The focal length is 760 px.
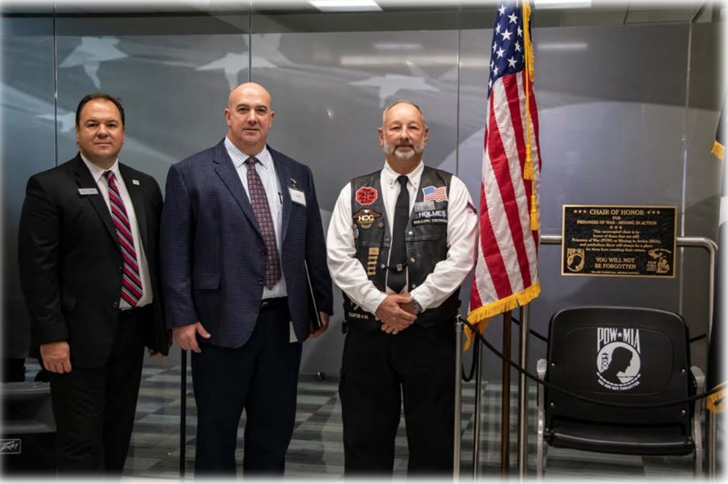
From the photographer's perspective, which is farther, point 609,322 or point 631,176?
point 631,176

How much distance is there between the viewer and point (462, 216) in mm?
3162

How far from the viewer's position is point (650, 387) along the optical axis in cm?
312

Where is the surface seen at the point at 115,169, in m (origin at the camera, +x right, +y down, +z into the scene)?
(-1.06, -0.31, 3.22)

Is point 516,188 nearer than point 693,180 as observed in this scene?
Yes

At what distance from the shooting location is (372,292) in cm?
303

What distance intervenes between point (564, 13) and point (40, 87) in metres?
3.00

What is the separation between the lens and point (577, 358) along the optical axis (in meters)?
3.20

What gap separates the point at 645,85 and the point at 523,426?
6.41 ft

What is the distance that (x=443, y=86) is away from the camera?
411 cm

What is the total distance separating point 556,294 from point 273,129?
1816 mm

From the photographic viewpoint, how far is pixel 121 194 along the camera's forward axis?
3.22 meters

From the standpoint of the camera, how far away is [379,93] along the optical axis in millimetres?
4184

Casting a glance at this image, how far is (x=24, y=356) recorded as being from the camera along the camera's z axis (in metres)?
4.50

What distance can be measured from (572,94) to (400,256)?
5.00ft

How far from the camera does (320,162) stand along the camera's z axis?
424 cm

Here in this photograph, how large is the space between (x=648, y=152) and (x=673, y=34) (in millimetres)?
612

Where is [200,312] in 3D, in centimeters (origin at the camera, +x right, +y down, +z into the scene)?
(-68, 30, 316)

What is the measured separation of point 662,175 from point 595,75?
63 centimetres

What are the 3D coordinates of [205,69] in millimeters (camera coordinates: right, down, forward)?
(-903, -979, 4309)

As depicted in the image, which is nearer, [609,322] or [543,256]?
[609,322]
